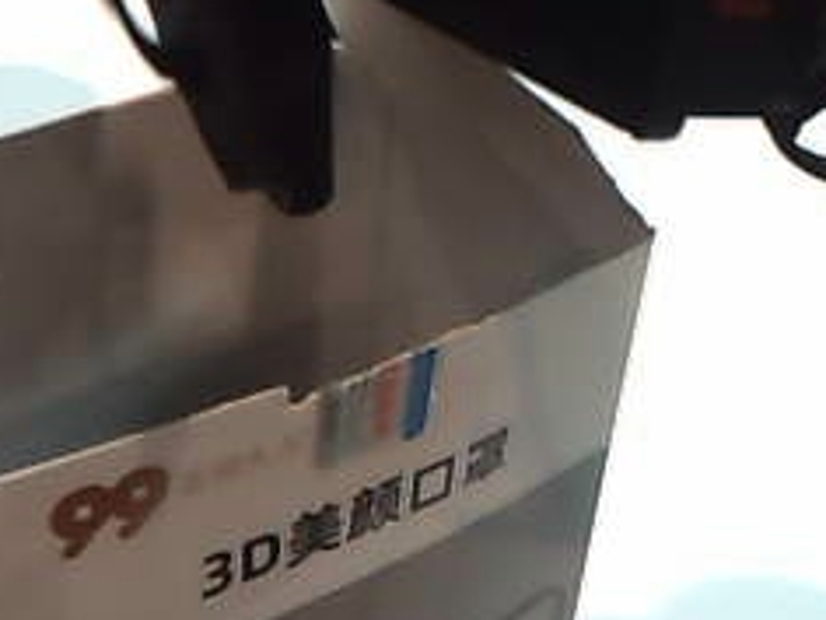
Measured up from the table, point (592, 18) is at 21.2 cm.
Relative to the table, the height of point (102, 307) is 12.0 cm.
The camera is 30.9 cm above the table.
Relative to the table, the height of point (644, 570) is 0.0 cm.
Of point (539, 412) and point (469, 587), point (539, 412) is higher.
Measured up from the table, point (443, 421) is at 14.7 cm.
